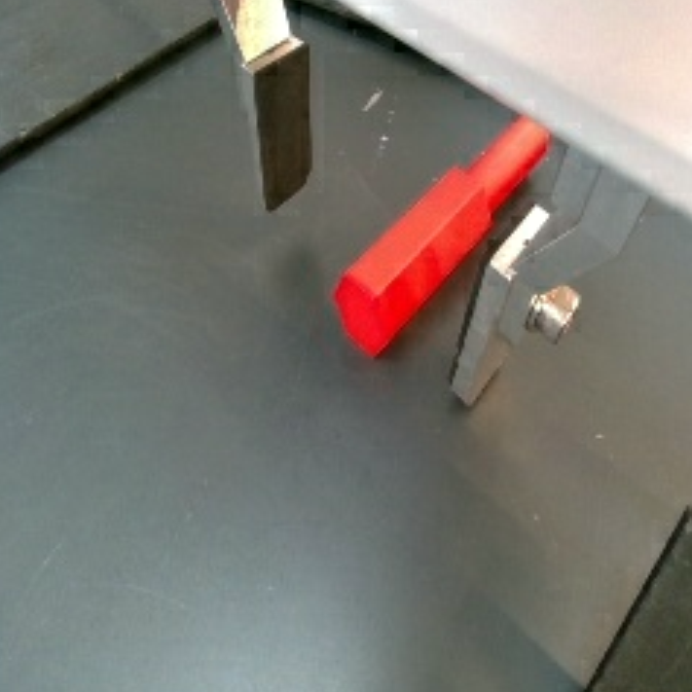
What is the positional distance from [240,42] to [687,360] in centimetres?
15.1

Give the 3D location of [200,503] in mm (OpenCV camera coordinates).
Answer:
(-40, 32, 123)

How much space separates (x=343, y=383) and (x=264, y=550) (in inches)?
1.74

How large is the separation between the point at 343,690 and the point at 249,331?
8.8cm

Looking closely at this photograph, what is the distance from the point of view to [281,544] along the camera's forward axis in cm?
11.5

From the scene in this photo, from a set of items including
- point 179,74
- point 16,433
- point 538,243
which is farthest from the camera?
point 179,74

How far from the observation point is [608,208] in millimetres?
85

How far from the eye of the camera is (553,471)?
0.122 meters

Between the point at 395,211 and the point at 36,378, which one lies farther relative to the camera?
the point at 395,211

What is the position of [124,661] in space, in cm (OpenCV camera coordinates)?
(-5.2, 5.5, 10.3)

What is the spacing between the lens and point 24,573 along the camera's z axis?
4.52 inches

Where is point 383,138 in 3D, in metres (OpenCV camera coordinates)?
(0.017, -0.070, 0.208)

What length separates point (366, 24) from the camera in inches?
10.37

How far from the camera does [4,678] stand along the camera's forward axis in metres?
0.103

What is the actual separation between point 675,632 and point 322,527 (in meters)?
0.074

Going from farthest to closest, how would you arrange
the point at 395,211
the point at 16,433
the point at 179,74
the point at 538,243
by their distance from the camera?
the point at 179,74 → the point at 395,211 → the point at 16,433 → the point at 538,243

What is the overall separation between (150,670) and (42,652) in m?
0.027

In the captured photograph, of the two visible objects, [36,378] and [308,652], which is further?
[36,378]

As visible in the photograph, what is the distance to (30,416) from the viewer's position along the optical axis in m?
0.140

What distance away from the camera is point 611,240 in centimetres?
8.7

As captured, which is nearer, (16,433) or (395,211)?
(16,433)

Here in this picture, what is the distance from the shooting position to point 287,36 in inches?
5.72

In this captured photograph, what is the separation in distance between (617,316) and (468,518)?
0.247ft
